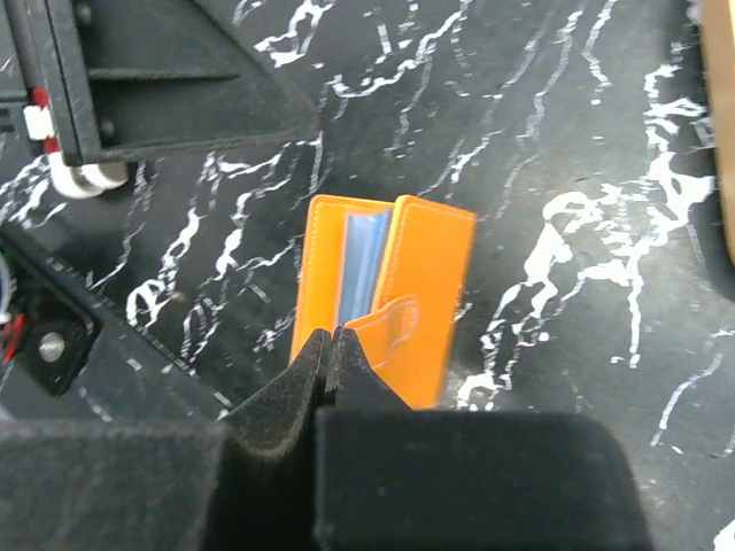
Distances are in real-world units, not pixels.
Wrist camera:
how far is it the spot at (636, 447) to the spot at (618, 134)
6.0 inches.
How far back from the lens is the spot at (276, 355)?
11.9 inches.
Guess how far the spot at (636, 447) is from the lens.
9.6 inches.
closest to cam between the spot at (33, 61) and the spot at (618, 134)?
The spot at (33, 61).
which one is more distant the spot at (245, 220) or the spot at (732, 310)
The spot at (245, 220).
What depth does the camera see the spot at (286, 207) at?
11.8 inches.
